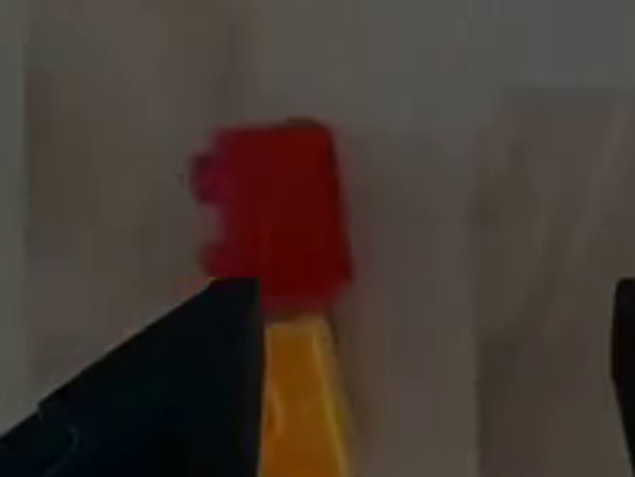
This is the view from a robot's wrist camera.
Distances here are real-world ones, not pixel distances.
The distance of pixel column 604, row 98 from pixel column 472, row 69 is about 2.7 centimetres.
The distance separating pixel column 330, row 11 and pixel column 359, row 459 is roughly 9.1 centimetres.
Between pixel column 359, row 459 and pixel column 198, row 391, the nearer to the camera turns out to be pixel column 198, row 391.
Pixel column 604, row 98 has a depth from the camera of 20.6 centimetres.
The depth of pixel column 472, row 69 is 20.9 centimetres.
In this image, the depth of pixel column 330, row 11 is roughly 21.1 centimetres.
